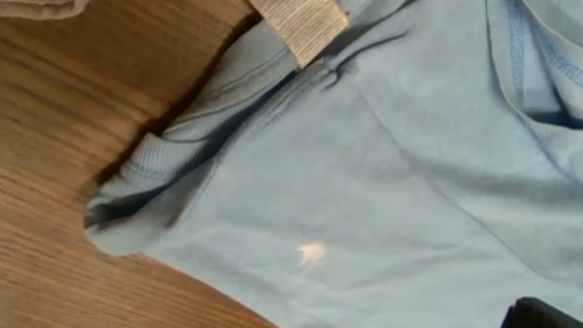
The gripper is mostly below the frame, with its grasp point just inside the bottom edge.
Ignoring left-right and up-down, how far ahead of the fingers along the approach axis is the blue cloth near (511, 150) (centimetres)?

15.2

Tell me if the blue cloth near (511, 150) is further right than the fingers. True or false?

true

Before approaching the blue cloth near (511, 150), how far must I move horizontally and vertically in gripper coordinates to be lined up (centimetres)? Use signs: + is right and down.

12.4, 4.9

